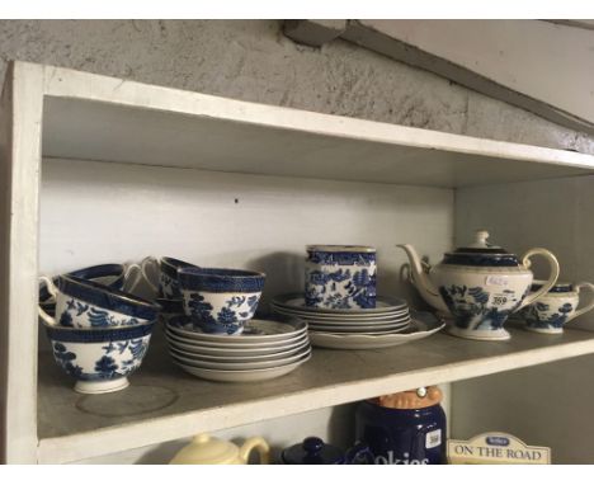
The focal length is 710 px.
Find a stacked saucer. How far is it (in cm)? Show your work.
Pixel: (239, 349)
Opposite edges: (169, 349), (310, 349)
Size in the image = 310 − 169 = 141 px
Physical size ≈ 15.4 cm
Depth = focal length × physical size ÷ size in the image = 710 × 15.4 ÷ 141 = 77.5 cm
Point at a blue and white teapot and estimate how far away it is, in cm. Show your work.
Pixel: (480, 286)
Opposite edges: (415, 286), (554, 283)
Size in the image = √((554 − 415)² + (286 − 283)²) = 139 px
Physical size ≈ 18.6 cm
Depth = focal length × physical size ÷ size in the image = 710 × 18.6 ÷ 139 = 95.0 cm
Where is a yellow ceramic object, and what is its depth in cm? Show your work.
Pixel: (220, 452)
Opposite edges: (175, 455), (269, 450)
Size in the image = √((269 − 175)² + (455 − 450)²) = 94 px
Physical size ≈ 12.4 cm
Depth = focal length × physical size ÷ size in the image = 710 × 12.4 ÷ 94 = 93.7 cm
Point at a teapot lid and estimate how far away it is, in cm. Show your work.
Pixel: (481, 254)
Opposite edges: (446, 253), (517, 257)
Size in the image = √((517 − 446)² + (257 − 253)²) = 71 px
Physical size ≈ 9.6 cm
Depth = focal length × physical size ÷ size in the image = 710 × 9.6 ÷ 71 = 96.0 cm
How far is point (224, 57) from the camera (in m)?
1.071
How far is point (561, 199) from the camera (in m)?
1.071
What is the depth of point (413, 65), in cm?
124.9
